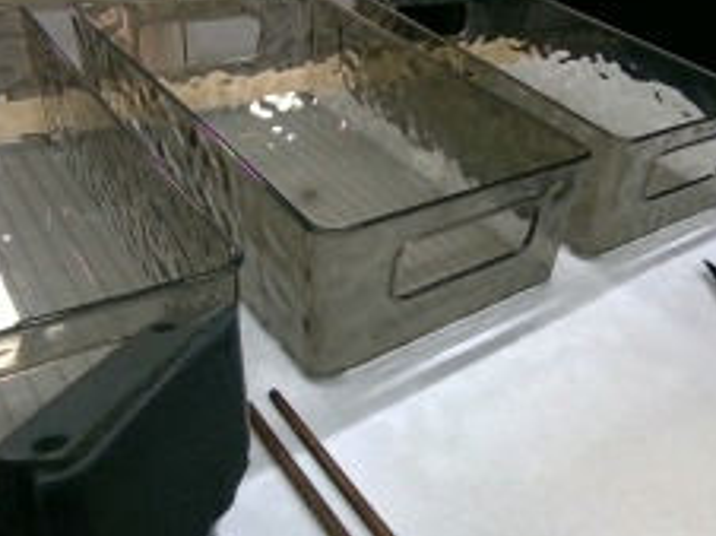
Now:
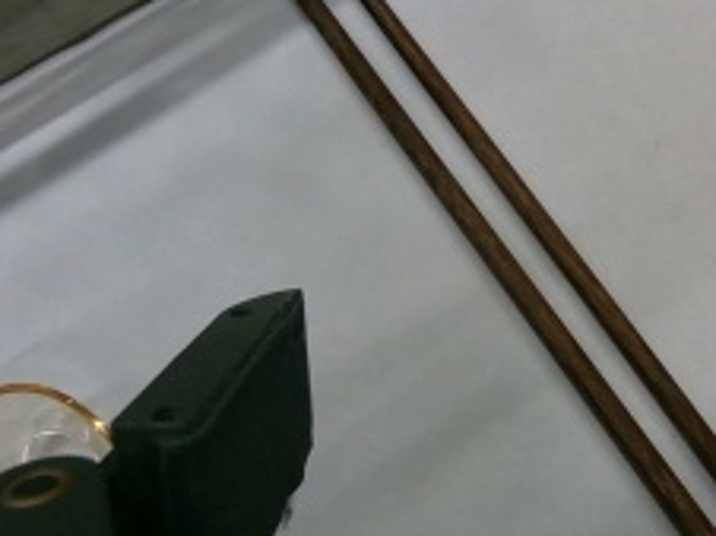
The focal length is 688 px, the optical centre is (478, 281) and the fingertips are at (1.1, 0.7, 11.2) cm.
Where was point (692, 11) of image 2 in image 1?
[520, 462]
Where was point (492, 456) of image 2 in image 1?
out of view
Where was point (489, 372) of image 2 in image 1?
out of view
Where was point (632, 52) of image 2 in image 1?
[485, 485]
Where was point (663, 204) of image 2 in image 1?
out of view
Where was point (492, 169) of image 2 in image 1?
out of view
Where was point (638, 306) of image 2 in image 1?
out of view
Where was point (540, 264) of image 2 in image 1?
out of view
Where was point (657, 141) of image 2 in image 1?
out of view
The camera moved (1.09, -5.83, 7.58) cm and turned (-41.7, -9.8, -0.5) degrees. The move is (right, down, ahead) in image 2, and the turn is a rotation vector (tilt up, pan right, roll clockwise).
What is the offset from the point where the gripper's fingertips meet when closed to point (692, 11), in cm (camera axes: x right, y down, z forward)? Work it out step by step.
In image 1: (520, 462)
Lens distortion: small
Without the rotation = (520, 462) rotated by (41.7, 9.8, 0.5) degrees = (656, -72)
Shift in y = -72 − 11 = -83 px
Pixels from centre = -72 − 281 = -353 px
Depth = (focal length × move down − pixels from centre × move ahead) ÷ shift = (688 × (-5.83) − (-353) × 7.58) ÷ (-83) = (-4011.04 − (-2675.74)) ÷ (-83) = -1335.3 ÷ (-83) = 16.1 cm
Right of the camera = (x − centre x) × depth ÷ focal length = (692 − 478) × 16.1 ÷ 688 = 5.0 cm
Down from the camera = (y − centre y) × depth ÷ focal length = (11 − 281) × 16.1 ÷ 688 = -6.3 cm
Offset = (right, down, depth) − fingertips = (5.0, -6.3, 16.1) − (1.1, 0.7, 11.2) = (3.9, -7.0, 4.9) cm
Would closing now pinch that exact spot? no
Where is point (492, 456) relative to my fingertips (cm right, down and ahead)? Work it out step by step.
In image 1: out of view, so can't triangulate
Depth ≈ 14.4 cm
Right of the camera = (x − centre x) × depth ÷ focal length = (492 − 478) × 14.4 ÷ 688 = 0.3 cm
Down from the camera = (y − centre y) × depth ÷ focal length = (456 − 281) × 14.4 ÷ 688 = 3.7 cm
Offset = (right, down, depth) − fingertips = (0.3, 3.7, 14.4) − (1.1, 0.7, 11.2) = (-0.8, 3.0, 3.2) cm
Would closing now pinch that exact spot? no
